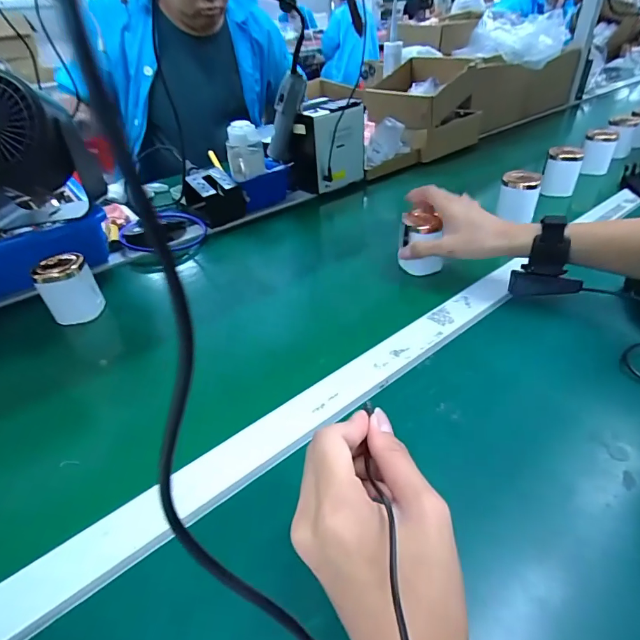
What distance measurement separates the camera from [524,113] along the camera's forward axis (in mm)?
1107

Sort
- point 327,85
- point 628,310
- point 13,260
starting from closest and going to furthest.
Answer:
point 628,310 → point 13,260 → point 327,85

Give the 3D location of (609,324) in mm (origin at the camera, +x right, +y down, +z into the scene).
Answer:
(307, 5, 421)

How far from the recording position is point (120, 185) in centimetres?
81.8

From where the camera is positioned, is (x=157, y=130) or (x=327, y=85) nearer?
(x=157, y=130)

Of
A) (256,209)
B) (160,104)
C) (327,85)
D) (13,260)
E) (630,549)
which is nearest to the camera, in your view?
(630,549)

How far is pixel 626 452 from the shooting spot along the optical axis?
1.029 feet

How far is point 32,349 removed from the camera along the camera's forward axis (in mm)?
501

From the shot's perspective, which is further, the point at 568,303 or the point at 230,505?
the point at 568,303

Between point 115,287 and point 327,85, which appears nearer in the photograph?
point 115,287

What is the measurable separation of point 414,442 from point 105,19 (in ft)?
3.77

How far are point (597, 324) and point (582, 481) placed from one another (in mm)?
191

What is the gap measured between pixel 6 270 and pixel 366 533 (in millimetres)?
588

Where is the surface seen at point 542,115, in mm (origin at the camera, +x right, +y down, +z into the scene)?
(662, -610, 1177)

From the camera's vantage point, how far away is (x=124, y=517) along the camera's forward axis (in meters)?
0.29

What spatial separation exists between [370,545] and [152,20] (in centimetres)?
121.7

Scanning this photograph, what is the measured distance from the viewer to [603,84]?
4.782 ft

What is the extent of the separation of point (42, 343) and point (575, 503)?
59.7cm

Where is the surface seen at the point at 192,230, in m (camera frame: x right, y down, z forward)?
(-0.223, -0.156, 0.688)

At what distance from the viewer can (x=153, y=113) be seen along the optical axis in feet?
3.40

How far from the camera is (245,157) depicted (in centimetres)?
69.4

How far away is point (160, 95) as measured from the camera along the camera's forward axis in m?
1.02

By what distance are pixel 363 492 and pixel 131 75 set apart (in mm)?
1168
